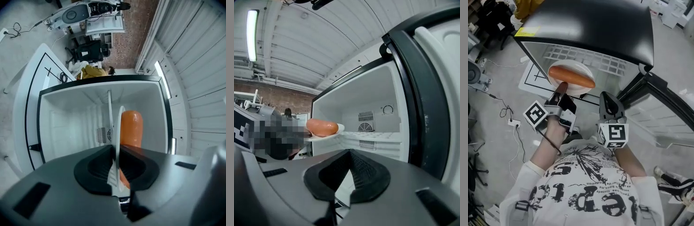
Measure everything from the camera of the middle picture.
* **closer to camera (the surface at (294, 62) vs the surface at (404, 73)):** the surface at (404, 73)
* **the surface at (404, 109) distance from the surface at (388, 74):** 9.4 centimeters
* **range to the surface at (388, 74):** 14.2 centimeters
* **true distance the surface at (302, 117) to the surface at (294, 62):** 166.9 centimeters
